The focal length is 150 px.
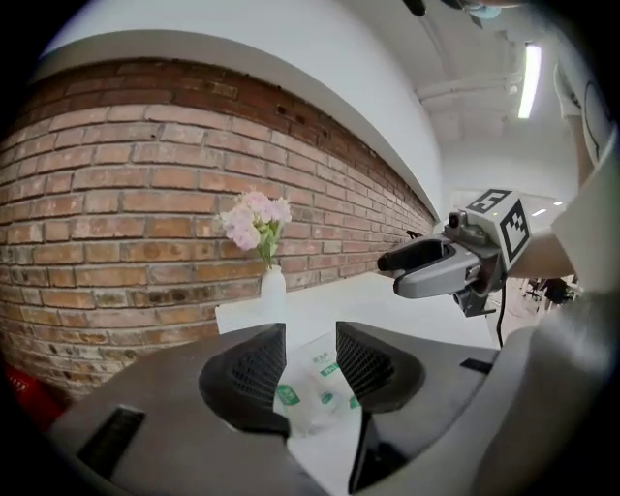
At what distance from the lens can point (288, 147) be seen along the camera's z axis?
1.392ft

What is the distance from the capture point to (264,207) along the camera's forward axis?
10.55 inches

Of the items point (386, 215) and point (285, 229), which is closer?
point (285, 229)

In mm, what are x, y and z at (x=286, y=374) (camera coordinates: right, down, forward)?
(-34, 170, 157)

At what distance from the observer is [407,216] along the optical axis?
120.5cm

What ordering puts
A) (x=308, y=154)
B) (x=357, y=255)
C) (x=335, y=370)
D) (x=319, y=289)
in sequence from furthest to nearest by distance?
1. (x=357, y=255)
2. (x=319, y=289)
3. (x=308, y=154)
4. (x=335, y=370)

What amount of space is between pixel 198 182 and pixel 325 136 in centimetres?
50.1

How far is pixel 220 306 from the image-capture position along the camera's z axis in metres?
0.352

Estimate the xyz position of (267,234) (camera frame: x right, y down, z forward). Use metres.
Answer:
(-0.077, -0.022, 0.251)

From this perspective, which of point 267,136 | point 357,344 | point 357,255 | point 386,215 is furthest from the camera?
point 386,215

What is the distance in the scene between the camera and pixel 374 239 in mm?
842

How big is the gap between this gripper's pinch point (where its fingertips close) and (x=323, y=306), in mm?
342

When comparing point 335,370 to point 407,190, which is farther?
point 407,190

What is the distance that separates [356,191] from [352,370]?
0.723 metres

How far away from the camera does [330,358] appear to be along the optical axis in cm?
18.3

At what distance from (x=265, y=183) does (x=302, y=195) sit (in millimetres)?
136

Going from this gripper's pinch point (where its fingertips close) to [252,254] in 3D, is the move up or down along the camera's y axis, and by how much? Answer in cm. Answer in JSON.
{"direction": "up", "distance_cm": 3.3}

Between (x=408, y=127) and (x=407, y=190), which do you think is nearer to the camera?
(x=408, y=127)

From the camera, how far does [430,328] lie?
0.297m

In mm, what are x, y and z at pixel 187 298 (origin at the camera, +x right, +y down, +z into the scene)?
(-326, 136, 303)

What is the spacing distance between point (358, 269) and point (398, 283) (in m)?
0.682

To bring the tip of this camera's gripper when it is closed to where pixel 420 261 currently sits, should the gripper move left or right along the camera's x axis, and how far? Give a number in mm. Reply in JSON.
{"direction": "right", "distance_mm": 158}

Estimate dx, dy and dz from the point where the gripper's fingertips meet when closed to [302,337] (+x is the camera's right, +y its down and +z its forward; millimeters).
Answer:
(-27, 139, 170)

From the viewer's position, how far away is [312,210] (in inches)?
20.57

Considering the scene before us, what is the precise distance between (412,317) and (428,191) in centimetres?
149.9

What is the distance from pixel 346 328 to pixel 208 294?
39.9 cm

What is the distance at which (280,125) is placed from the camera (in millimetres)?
391
